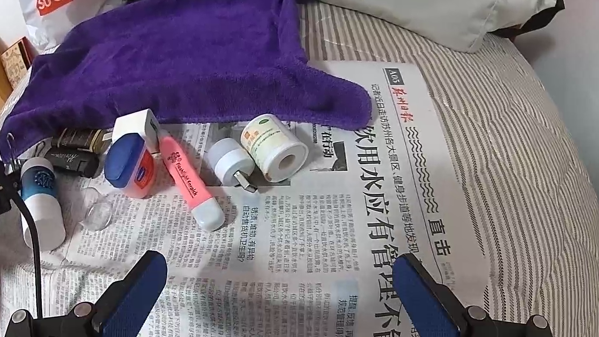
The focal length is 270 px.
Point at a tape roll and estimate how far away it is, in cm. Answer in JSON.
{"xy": [275, 148], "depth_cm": 14.3}
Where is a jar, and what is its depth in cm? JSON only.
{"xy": [131, 167], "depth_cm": 14.1}
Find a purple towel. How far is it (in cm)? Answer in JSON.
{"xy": [189, 57], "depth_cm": 23.1}
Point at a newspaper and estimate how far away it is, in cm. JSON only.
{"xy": [318, 273], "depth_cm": 12.9}
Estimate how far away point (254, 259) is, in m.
0.137
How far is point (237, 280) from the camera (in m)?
0.129
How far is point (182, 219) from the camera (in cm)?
15.3
